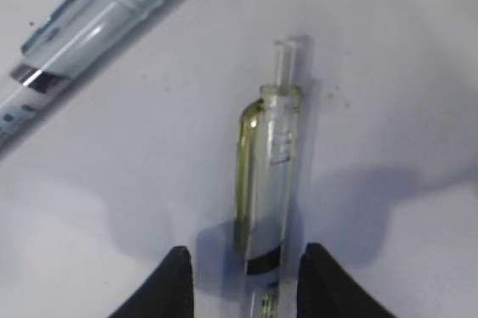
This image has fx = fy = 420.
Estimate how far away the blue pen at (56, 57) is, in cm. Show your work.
Actual size ≈ 1.5 cm
Edge pixels: (33, 32), (75, 77)
Size in pixels = √((75 - 33)² + (77 - 32)²) = 62 px
Distance = focal length · actual size / size in pixels = 420 · 1.5 / 62 = 10.2 cm
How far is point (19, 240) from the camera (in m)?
0.128
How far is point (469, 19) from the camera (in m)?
0.105
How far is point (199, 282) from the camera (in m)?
0.129
